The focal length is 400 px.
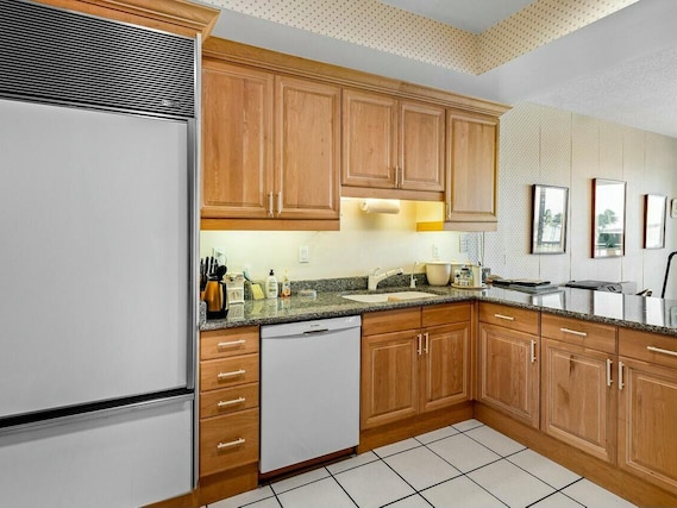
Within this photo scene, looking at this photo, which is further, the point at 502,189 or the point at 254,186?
the point at 502,189

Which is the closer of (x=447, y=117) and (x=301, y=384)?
(x=301, y=384)

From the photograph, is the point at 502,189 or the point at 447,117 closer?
the point at 447,117

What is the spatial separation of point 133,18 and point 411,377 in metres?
2.38

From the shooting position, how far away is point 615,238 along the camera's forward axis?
14.8ft

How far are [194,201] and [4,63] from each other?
0.81m

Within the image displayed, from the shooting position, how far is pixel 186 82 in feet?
5.74

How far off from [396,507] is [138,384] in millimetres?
1325

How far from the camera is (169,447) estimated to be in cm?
176

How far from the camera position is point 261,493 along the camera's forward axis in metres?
2.03

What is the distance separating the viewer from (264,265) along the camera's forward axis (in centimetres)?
266

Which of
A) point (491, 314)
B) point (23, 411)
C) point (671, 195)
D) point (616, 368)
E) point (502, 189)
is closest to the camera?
point (23, 411)

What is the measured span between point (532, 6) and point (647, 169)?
366 centimetres

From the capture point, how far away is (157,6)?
167cm

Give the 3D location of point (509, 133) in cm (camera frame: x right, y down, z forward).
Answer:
(154, -108, 364)

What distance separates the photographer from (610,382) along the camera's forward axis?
6.66 feet

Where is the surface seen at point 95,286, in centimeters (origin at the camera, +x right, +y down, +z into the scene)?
(-98, 13, 159)

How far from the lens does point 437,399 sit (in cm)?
266

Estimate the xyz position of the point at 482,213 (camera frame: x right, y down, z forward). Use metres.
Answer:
(1.16, -0.33, 3.24)

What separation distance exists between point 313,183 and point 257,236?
20.5 inches

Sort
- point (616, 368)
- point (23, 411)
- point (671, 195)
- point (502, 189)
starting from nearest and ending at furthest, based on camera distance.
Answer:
point (23, 411) < point (616, 368) < point (502, 189) < point (671, 195)

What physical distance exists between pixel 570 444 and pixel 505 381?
0.49 m

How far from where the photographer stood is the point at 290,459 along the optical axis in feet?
6.92
